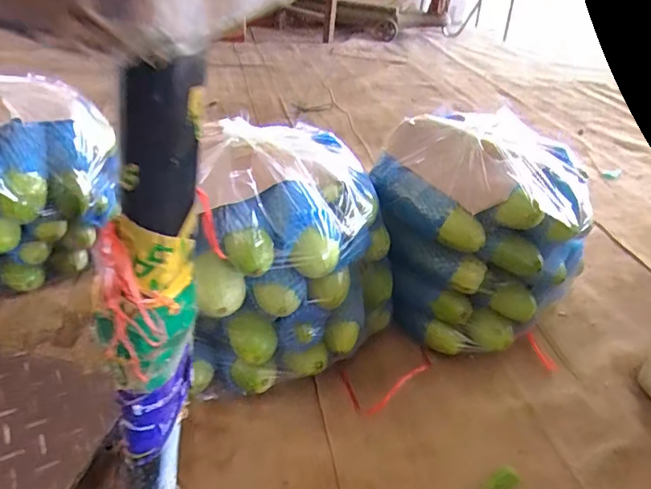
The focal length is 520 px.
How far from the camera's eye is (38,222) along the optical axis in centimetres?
74.1

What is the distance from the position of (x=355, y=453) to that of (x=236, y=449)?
149 mm

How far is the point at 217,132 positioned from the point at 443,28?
2312mm

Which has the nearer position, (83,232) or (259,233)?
(259,233)

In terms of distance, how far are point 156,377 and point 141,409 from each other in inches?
1.43

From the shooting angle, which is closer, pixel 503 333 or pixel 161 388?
pixel 161 388

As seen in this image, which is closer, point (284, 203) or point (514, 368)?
point (284, 203)

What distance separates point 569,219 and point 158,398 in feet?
1.912

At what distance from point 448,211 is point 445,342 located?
221 millimetres

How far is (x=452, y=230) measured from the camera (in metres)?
0.692

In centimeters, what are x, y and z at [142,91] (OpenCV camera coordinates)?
(-7.8, -6.5, 22.0)

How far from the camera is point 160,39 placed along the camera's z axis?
0.480ft

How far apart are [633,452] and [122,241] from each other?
70.0 cm

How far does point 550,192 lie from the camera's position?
706 millimetres

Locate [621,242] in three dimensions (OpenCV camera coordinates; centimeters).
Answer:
(63.4, -0.4, 110.6)

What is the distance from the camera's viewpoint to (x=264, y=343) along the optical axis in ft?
2.125

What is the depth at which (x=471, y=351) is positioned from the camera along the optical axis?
2.574 ft

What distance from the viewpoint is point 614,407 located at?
72.9 centimetres

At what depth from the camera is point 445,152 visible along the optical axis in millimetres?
743

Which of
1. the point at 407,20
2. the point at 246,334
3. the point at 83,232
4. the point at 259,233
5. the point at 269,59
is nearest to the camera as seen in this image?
the point at 259,233

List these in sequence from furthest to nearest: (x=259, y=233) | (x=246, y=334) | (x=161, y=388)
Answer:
(x=246, y=334) → (x=259, y=233) → (x=161, y=388)

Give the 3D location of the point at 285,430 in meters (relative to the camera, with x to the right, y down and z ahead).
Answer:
(-0.051, 0.239, 0.664)

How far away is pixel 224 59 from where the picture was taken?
1.927 m
